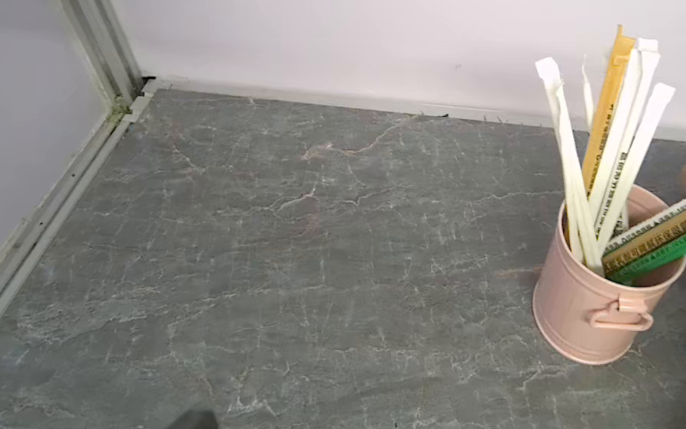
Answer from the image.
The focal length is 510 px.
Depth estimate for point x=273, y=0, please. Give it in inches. 22.7
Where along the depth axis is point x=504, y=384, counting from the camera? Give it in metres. 0.413
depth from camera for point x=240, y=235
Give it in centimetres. 52.6
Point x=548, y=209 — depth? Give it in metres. 0.501
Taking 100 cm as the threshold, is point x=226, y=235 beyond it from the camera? No
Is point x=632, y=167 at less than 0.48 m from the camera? Yes
